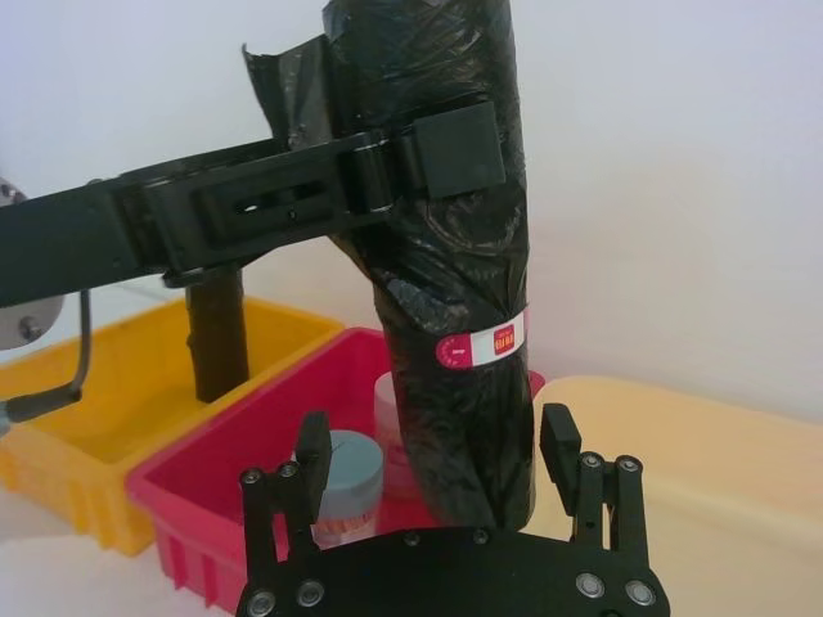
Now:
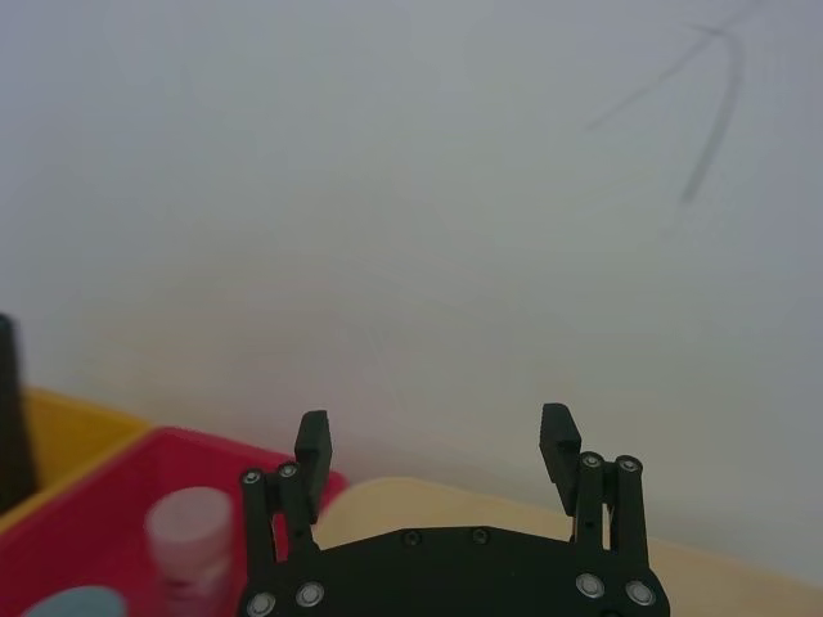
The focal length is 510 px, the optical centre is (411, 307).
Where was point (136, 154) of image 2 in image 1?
hidden
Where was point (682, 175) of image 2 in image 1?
out of view
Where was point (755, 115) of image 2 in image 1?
out of view
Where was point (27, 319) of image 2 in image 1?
hidden
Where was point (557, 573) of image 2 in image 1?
on the gripper
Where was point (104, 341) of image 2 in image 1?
[289, 256]
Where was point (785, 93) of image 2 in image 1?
out of view
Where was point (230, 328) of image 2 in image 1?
hidden
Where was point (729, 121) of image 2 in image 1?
out of view
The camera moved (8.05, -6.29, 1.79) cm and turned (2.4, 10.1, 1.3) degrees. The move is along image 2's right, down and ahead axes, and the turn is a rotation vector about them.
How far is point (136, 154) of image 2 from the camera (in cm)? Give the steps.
Same point in image 1: hidden, so can't triangulate
Estimated depth ≈ 44.5 cm
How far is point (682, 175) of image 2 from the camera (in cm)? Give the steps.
Same point in image 1: out of view, so can't triangulate
Estimated depth ≈ 34.9 cm
